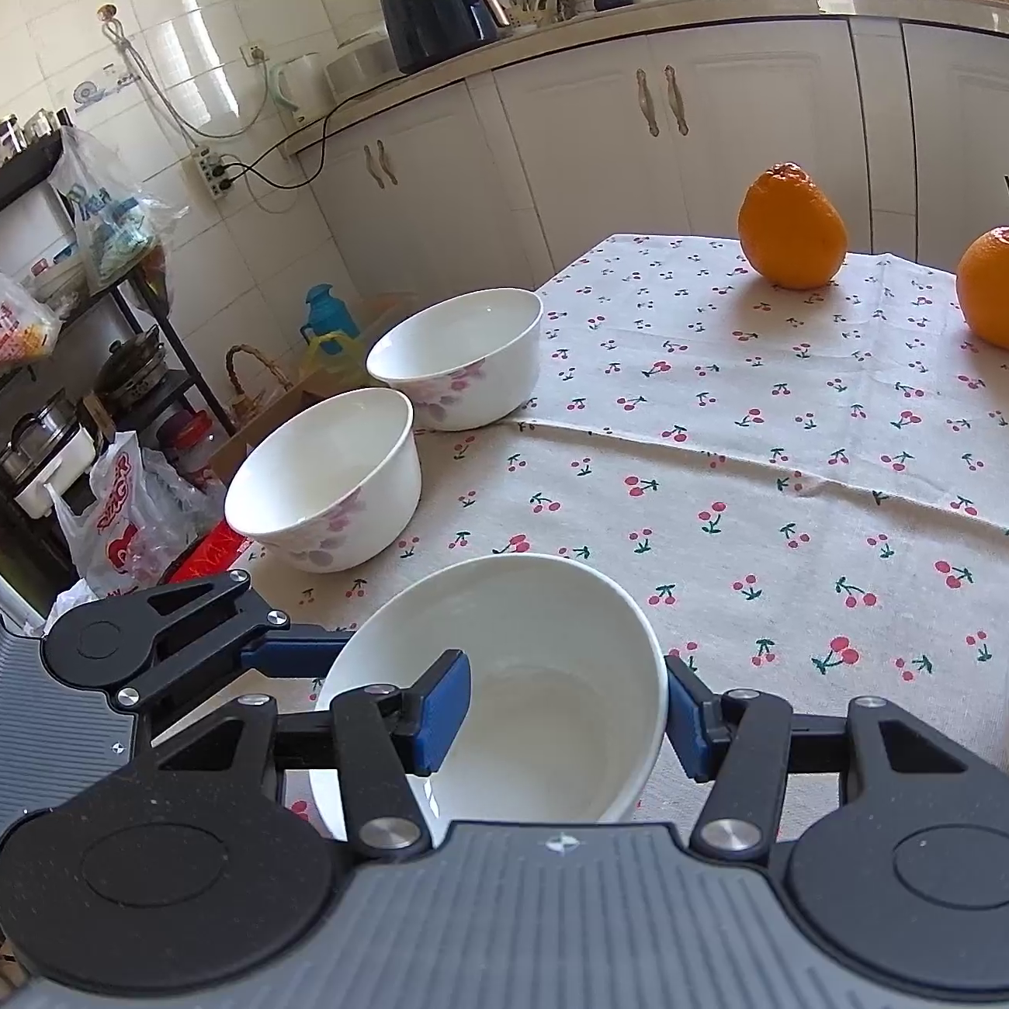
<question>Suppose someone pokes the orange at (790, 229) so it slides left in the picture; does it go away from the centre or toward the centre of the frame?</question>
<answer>toward the centre</answer>
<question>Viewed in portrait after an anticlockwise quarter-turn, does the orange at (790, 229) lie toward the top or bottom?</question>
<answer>top</answer>
